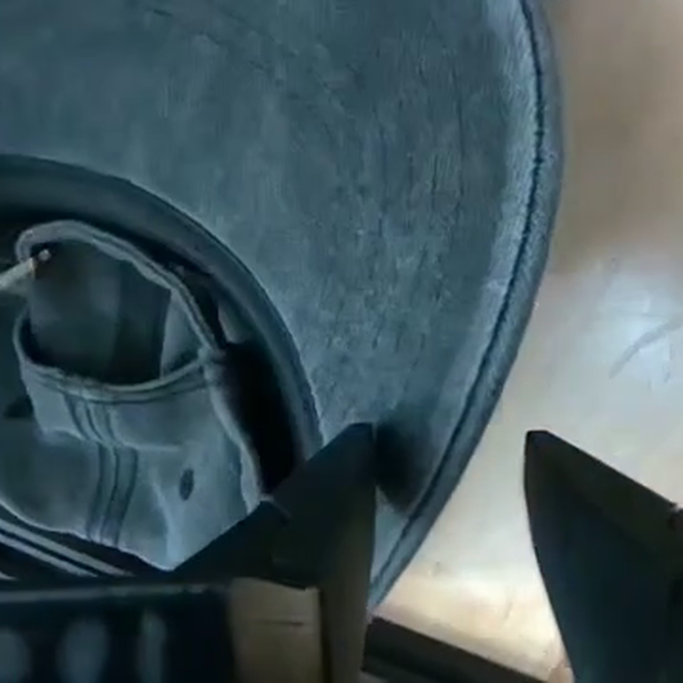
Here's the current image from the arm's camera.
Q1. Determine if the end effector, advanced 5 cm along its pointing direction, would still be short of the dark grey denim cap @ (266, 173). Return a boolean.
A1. false

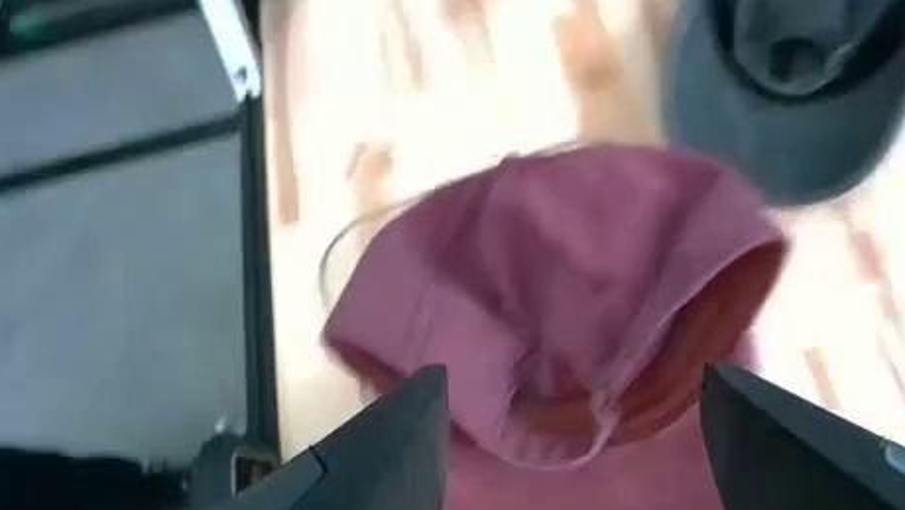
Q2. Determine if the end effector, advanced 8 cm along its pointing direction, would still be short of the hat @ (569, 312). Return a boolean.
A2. true

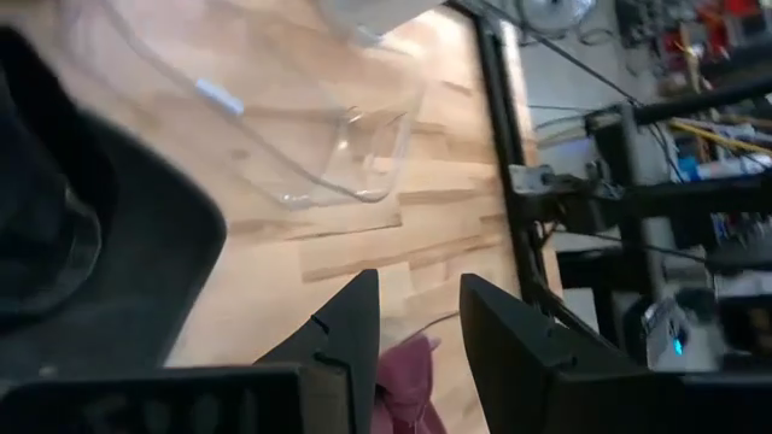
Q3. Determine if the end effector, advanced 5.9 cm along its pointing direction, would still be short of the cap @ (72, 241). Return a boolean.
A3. true

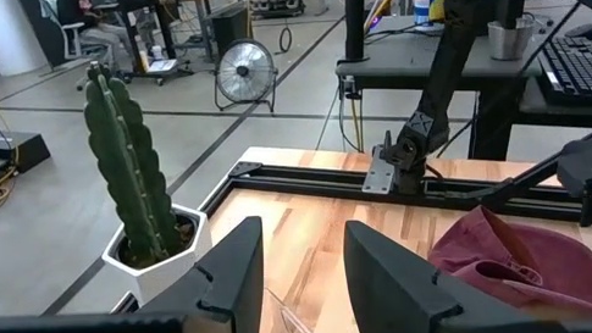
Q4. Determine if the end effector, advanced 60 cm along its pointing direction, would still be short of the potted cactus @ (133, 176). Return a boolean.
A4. false

